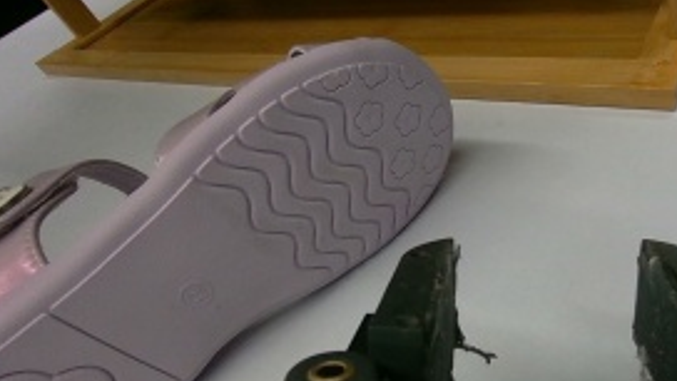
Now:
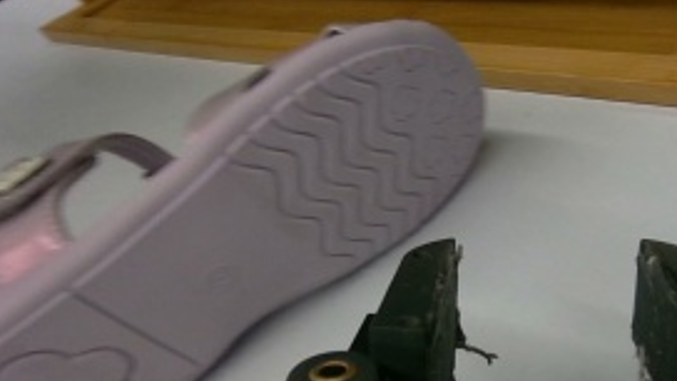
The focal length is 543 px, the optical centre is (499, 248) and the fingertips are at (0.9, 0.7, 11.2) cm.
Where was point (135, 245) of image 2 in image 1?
[108, 265]
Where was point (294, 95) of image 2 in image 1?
[257, 115]
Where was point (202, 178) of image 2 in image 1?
[172, 198]
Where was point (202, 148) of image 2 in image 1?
[169, 169]
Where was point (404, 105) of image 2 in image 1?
[369, 120]
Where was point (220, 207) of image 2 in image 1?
[190, 226]
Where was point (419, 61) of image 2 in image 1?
[381, 76]
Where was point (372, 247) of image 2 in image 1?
[346, 259]
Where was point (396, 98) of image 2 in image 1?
[360, 113]
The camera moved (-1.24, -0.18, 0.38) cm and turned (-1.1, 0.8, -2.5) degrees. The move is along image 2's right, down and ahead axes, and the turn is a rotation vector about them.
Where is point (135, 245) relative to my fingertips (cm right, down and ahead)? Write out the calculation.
Match in image 1: (108, 265)
Lens distortion: small
With the camera's turn undone = (108, 265) rotated by (1.1, -0.8, 2.5) degrees = (96, 237)
Parallax in x = 96 - 135 = -39 px
Pixels from centre = 96 - 499 = -403 px
Depth = (focal length * move right - pixels from centre * move ahead) / parallax = (543 * (-1.24) - (-403) * 0.38) / (-39) = (-673.32 - (-153.14)) / (-39) = -520.18 / (-39) = 13.3 cm
Right of the camera = (x - centre x) * depth / focal length = (135 - 499) * 13.3 / 543 = -8.9 cm
Down from the camera = (y - centre y) * depth / focal length = (245 - 248) * 13.3 / 543 = -0.1 cm
Offset = (right, down, depth) - fingertips = (-8.9, -0.1, 13.3) - (0.9, 0.7, 11.2) = (-9.8, -0.8, 2.1) cm
Is that point where the fingertips would close? no
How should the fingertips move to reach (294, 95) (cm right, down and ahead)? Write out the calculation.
Match in image 1: (257, 115)
Lens distortion: small
With the camera's turn undone = (257, 115) rotated by (1.1, -0.8, 2.5) degrees = (253, 92)
Parallax in x = 253 - 294 = -41 px
Pixels from centre = 253 - 499 = -246 px
Depth = (focal length * move right - pixels from centre * move ahead) / parallax = (543 * (-1.24) - (-246) * 0.38) / (-41) = (-673.32 - (-93.48)) / (-41) = -579.84 / (-41) = 14.1 cm
Right of the camera = (x - centre x) * depth / focal length = (294 - 499) * 14.1 / 543 = -5.3 cm
Down from the camera = (y - centre y) * depth / focal length = (95 - 248) * 14.1 / 543 = -4.0 cm
Offset = (right, down, depth) - fingertips = (-5.3, -4.0, 14.1) - (0.9, 0.7, 11.2) = (-6.2, -4.7, 2.9) cm
Is that point where the fingertips would close? no
